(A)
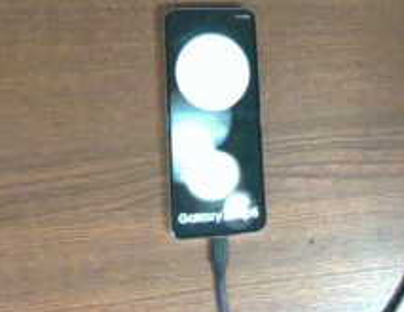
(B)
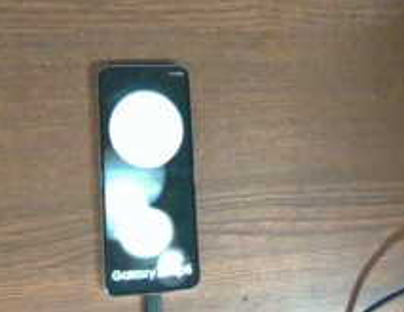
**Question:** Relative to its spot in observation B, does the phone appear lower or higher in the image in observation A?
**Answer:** Higher.

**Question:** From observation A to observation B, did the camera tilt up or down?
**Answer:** Up.

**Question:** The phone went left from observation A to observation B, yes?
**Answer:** Yes.

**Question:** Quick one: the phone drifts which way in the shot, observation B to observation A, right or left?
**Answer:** Right.

